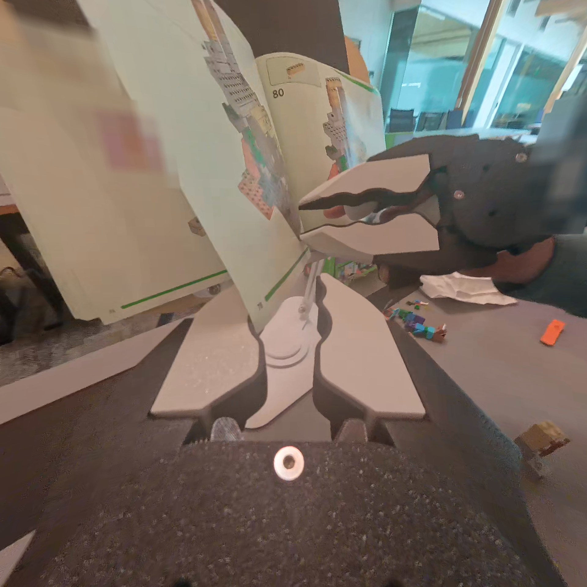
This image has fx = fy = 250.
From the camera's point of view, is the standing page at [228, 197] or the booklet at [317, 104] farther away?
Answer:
booklet
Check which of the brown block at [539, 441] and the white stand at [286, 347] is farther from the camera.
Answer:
white stand
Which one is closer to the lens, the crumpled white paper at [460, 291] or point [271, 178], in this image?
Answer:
point [271, 178]
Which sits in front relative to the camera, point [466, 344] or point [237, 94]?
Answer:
point [237, 94]
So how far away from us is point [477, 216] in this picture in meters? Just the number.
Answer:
0.152
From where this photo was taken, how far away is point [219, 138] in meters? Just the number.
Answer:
0.115
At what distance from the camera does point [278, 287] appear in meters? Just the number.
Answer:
0.128
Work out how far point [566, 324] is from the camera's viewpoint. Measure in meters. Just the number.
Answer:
0.444
